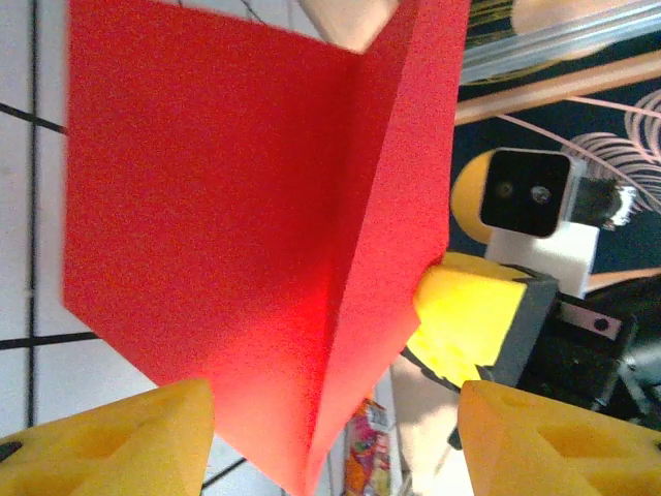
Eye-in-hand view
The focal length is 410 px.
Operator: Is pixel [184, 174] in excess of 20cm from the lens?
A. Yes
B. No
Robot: B. No
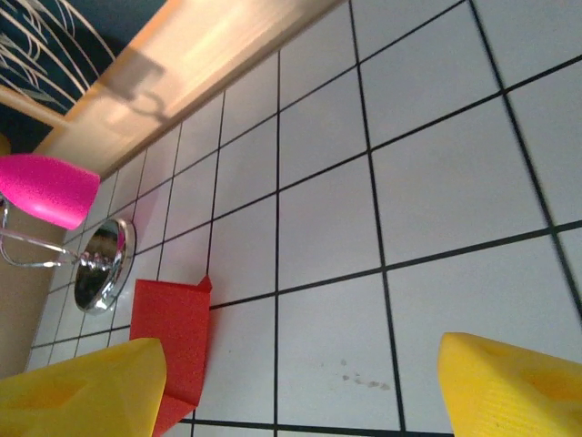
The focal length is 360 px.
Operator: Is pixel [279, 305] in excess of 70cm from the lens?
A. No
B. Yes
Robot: A. No
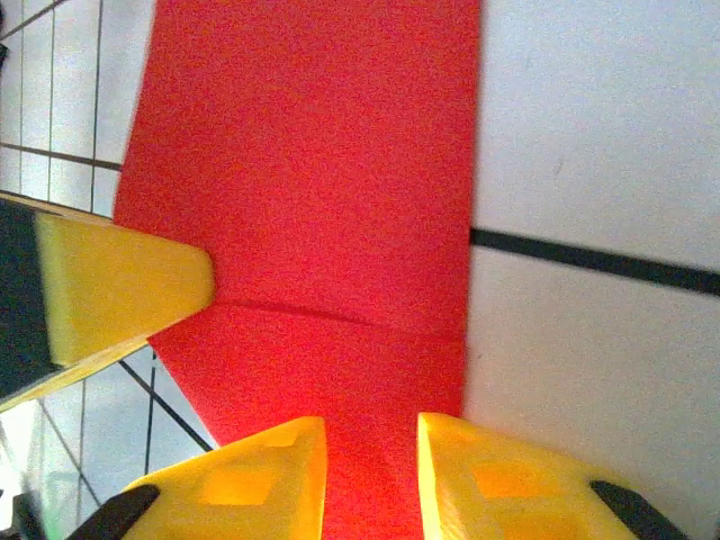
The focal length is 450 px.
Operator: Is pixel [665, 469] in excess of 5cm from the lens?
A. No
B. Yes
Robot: B. Yes
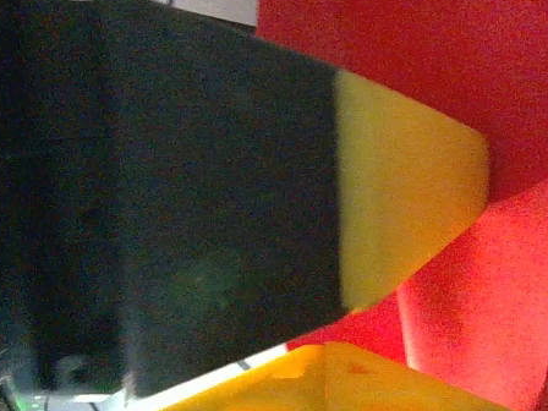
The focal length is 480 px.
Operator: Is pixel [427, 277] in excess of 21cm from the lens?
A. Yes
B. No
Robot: B. No
